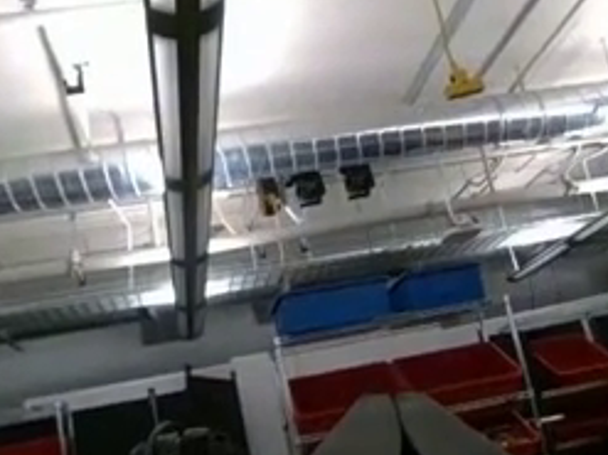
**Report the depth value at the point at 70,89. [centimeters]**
The depth is 352.9 centimeters.

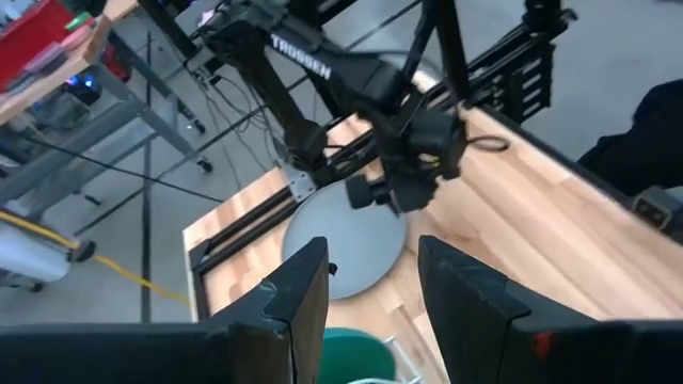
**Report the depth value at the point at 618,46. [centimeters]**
The depth is 163.0 centimeters.

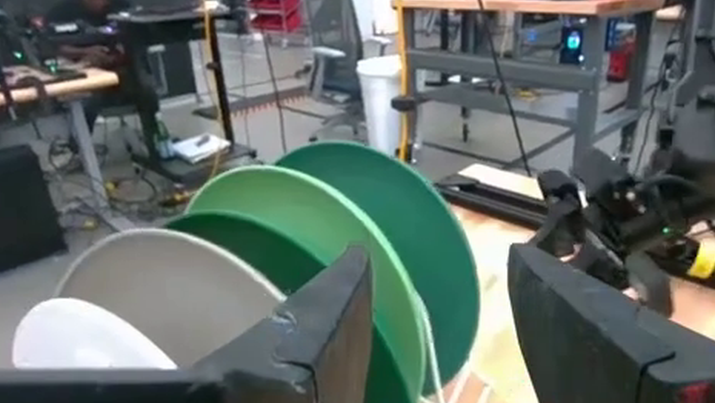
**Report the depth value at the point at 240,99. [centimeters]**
The depth is 381.6 centimeters.

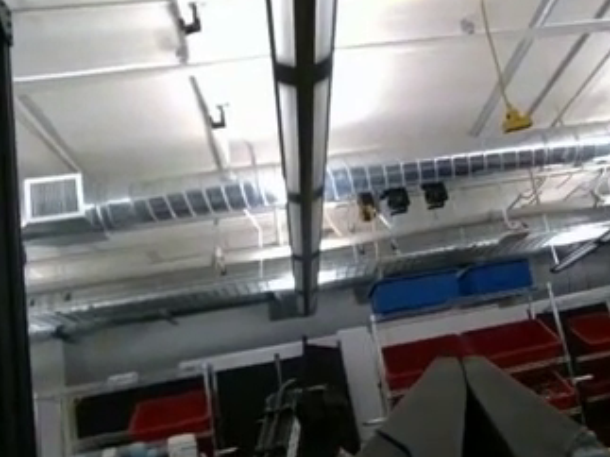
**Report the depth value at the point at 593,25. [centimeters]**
The depth is 314.0 centimeters.

